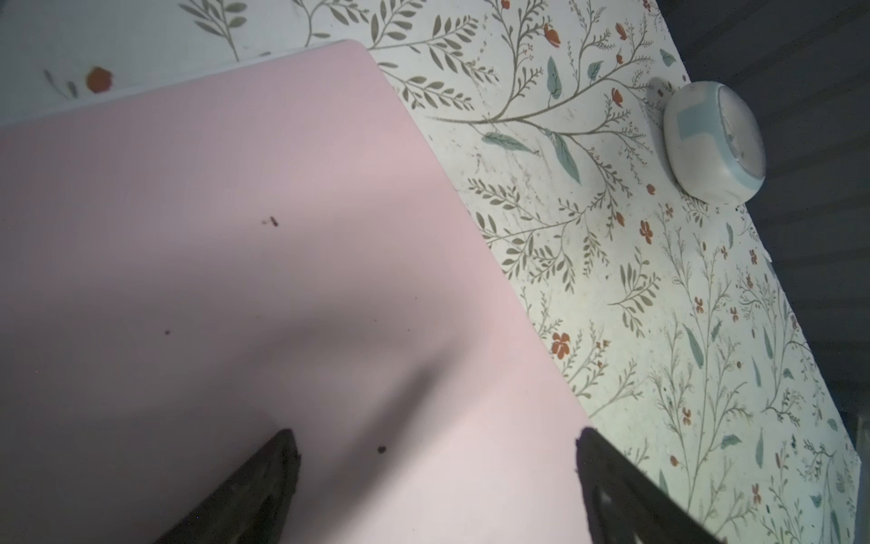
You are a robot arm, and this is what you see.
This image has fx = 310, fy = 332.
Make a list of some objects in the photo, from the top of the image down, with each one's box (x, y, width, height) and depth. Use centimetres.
1. pink mat: [0, 42, 589, 502], 9.3 cm
2. white round container: [664, 82, 102, 123], 23.7 cm

